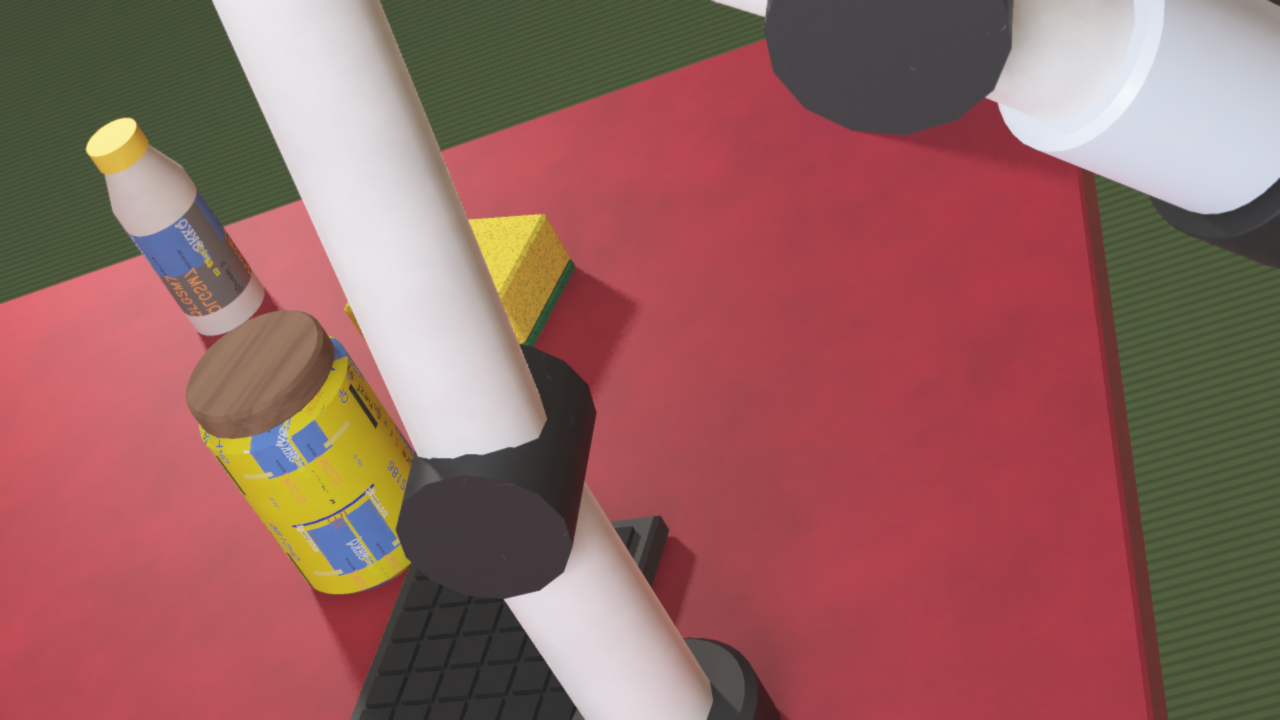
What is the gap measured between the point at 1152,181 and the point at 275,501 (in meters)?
0.596

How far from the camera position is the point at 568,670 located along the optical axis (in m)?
1.149

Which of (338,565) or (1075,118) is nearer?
(1075,118)

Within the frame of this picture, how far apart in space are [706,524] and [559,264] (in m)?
0.226

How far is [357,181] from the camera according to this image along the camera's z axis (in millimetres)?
987

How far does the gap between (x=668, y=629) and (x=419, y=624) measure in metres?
0.203

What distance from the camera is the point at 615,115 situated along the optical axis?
160.0 cm

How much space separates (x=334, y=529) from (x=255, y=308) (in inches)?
11.12

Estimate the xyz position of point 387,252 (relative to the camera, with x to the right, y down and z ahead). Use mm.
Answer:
(-87, -37, 1007)

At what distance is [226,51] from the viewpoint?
362.1cm

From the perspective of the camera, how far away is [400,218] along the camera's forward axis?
3.282ft

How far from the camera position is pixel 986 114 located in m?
1.457

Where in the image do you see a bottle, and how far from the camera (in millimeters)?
(176,230), 1566 millimeters

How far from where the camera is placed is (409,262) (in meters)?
1.012

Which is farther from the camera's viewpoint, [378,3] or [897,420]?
[897,420]

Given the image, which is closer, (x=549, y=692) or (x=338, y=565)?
(x=549, y=692)

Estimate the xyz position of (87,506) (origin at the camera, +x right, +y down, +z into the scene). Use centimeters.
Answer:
(-29.2, 7.7, 154.4)

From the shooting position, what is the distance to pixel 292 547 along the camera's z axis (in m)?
1.376
